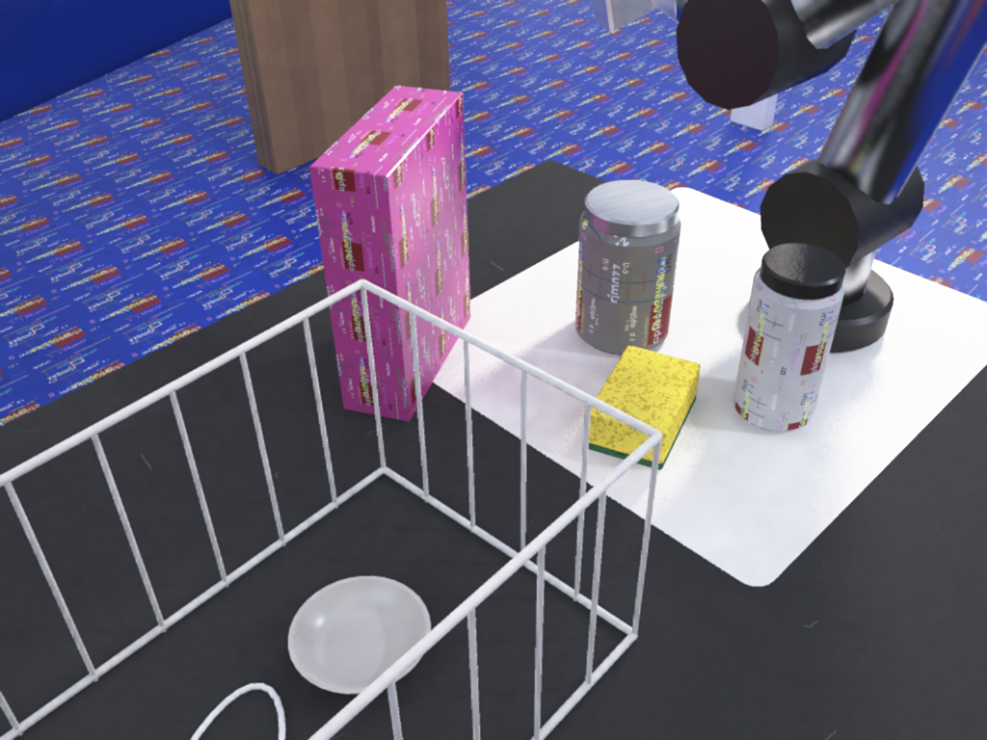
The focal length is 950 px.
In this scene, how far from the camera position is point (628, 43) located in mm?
3504

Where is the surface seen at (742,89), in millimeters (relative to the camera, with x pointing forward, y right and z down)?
(719, 188, -212)

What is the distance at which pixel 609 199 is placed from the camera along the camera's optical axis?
2.611 ft

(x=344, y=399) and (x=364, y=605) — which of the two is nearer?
(x=364, y=605)

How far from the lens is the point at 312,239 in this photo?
2386 millimetres

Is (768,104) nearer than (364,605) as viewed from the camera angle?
No

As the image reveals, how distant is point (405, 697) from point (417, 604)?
0.189ft

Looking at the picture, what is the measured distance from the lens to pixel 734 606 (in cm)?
62.7

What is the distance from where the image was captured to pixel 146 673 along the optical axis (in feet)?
1.943

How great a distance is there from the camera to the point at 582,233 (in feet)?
2.630

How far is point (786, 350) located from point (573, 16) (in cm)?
335.3

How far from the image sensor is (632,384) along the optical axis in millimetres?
753

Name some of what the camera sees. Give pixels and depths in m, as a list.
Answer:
- sponge (647, 399): 0.738 m
- bowl (356, 632): 0.610 m

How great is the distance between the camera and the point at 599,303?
818 millimetres

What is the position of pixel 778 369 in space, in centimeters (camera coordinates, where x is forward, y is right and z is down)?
(72.2, 21.6, 0.0)

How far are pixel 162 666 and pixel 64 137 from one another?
106.73 inches

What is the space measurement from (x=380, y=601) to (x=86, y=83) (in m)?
3.159

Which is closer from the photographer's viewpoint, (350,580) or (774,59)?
(350,580)
